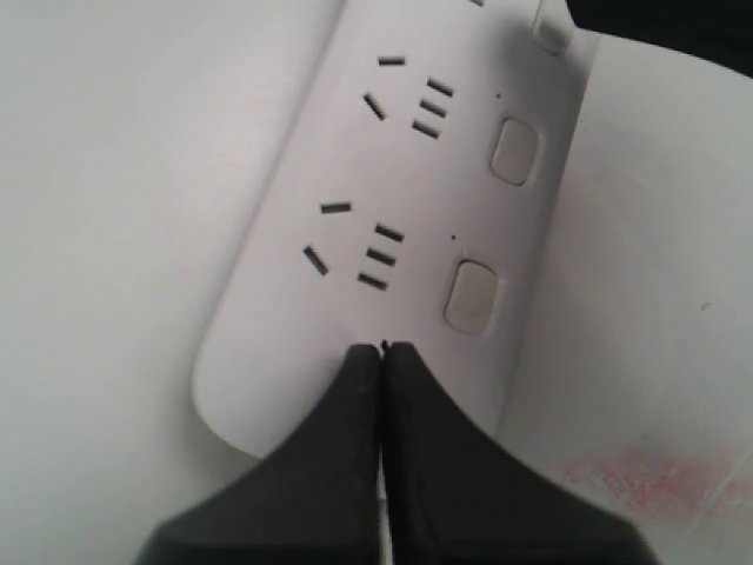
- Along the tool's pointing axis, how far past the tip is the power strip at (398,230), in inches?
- About 1.5 inches.
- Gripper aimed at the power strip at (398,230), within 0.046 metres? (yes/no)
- Yes.
